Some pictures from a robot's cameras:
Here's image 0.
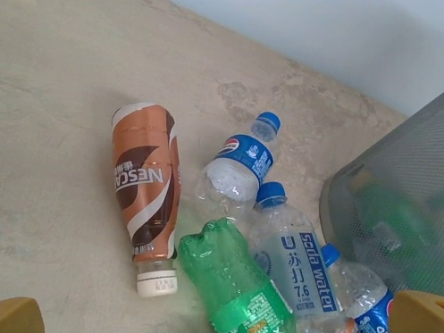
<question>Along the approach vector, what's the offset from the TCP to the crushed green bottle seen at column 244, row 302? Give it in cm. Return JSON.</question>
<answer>{"value_cm": 13.2}</answer>
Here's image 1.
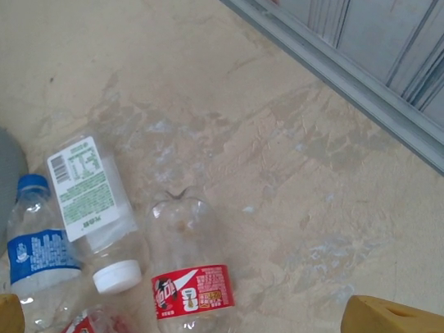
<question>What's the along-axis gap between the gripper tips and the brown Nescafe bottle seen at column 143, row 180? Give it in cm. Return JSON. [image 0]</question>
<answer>{"value_cm": 18.4}</answer>
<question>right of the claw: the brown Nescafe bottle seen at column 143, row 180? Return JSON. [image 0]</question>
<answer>{"value": false}</answer>
